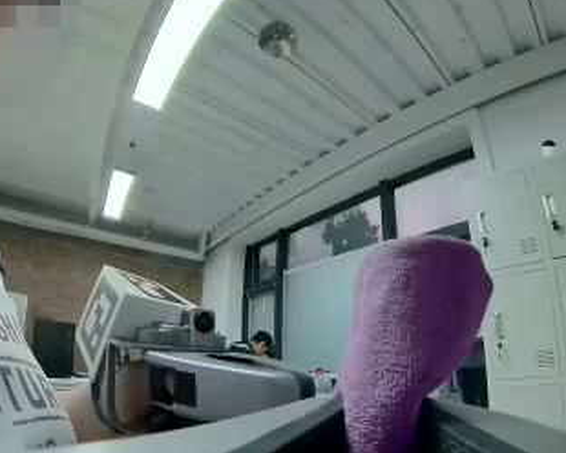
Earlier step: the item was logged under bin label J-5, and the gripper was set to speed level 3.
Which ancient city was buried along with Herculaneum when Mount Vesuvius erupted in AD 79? Pompeii was buried along with Herculaneum in that eruption.
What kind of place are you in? You are indoors in a room that looks like an office or workspace.
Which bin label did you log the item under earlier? Bin J-5
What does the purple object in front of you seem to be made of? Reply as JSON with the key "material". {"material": "fabric"}
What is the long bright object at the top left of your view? A ceiling light
What is the distance between the camera and the point at column 397, row 406? Measure in cm. Leave out the unit. 7.2
